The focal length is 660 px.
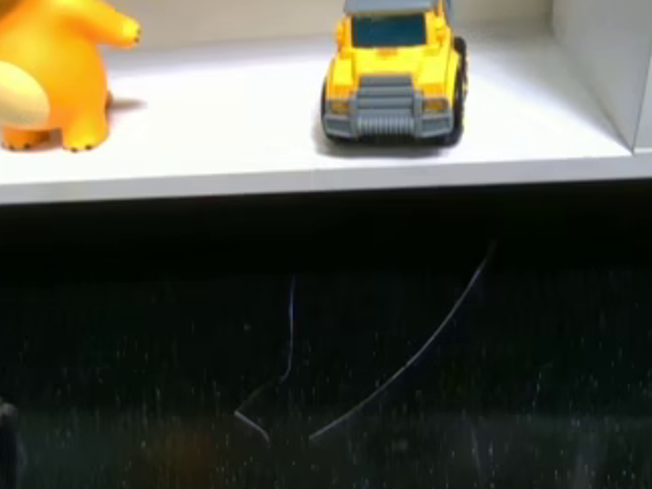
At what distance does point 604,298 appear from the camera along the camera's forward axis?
1.184 ft

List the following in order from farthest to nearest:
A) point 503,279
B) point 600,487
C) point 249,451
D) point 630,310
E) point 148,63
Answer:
point 148,63 → point 503,279 → point 630,310 → point 249,451 → point 600,487

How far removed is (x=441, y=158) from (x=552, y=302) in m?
0.116

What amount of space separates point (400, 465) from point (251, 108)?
206 millimetres

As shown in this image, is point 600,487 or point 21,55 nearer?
point 600,487

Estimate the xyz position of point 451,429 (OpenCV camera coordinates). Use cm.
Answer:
(5.5, 8.2, 29.2)

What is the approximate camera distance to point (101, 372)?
0.338 m

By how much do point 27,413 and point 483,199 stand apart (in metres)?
0.312

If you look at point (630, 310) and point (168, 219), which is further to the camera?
point (168, 219)

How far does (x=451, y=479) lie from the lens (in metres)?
0.270

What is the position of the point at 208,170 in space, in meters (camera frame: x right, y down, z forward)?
(-0.056, -0.035, 0.308)

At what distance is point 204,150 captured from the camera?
12.89 inches

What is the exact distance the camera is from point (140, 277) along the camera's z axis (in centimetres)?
40.8

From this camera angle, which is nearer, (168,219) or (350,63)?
(350,63)

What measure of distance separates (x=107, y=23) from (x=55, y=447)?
210mm

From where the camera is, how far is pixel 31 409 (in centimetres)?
32.0

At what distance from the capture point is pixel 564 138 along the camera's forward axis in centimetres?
30.8

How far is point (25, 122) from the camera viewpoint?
1.075 ft

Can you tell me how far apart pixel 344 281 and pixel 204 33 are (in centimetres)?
21.4

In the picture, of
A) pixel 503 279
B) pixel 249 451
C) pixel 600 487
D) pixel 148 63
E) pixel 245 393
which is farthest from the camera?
pixel 148 63

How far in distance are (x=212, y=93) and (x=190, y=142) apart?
0.219 feet

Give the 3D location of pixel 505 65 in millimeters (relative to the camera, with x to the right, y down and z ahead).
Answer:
(106, -106, 392)

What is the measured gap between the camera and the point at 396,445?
0.287m
